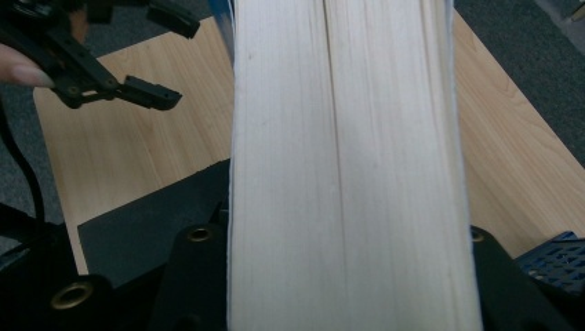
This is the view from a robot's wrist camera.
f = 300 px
Given the point at (131, 199) and the point at (301, 254), return the one farther from the camera.
Answer:
the point at (131, 199)
Given the point at (116, 232) and the point at (497, 83), return the one farther from the camera.
Answer:
the point at (497, 83)
Given the point at (21, 26) and the point at (431, 283), return the one farther from the camera.
Answer:
the point at (21, 26)
Could you tell me how far apart the point at (497, 83) and the point at (352, 113) really are?
Answer:
approx. 0.45 metres
Straight-line distance, the point at (131, 199) to the point at (116, 232)?
Answer:
approx. 0.09 metres
Let me know whether the point at (352, 113) is farther from the camera than 0.09 metres.
Answer:
no
how far between the point at (431, 283) and the point at (21, 26)
Answer:
approx. 0.25 metres
